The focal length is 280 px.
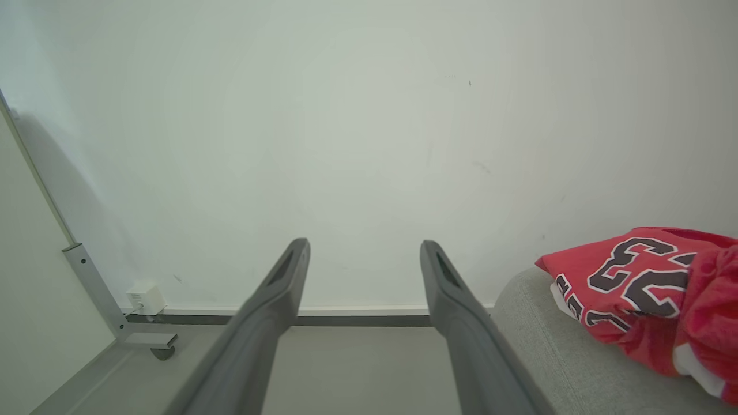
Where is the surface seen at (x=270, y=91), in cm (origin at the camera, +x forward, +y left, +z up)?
(59.0, 20.6, 29.0)

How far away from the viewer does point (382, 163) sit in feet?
2.014

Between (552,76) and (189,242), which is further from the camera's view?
(189,242)

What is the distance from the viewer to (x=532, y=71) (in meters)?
0.495

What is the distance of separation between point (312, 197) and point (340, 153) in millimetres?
131

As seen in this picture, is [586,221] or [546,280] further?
[586,221]

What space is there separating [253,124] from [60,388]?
0.810 meters

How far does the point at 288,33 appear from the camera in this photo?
538 millimetres

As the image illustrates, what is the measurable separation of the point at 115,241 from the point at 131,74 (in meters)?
0.516

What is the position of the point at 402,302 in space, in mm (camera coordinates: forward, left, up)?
(762, -92, -200)

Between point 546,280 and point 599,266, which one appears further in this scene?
point 546,280

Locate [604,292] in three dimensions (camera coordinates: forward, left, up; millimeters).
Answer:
(238, -204, -55)

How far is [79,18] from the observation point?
586 millimetres

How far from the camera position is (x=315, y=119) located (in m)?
0.599

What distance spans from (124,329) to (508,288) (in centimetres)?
102.3

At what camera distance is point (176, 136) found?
2.199ft

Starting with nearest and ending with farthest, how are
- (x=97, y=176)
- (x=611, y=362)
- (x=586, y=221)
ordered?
1. (x=611, y=362)
2. (x=586, y=221)
3. (x=97, y=176)

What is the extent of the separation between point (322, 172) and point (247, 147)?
0.186 meters

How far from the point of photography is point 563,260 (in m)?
0.310

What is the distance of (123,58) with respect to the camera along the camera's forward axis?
61.1cm

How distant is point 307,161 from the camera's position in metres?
0.641

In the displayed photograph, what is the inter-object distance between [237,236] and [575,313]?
749 millimetres

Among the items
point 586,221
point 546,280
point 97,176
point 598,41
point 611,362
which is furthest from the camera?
point 97,176
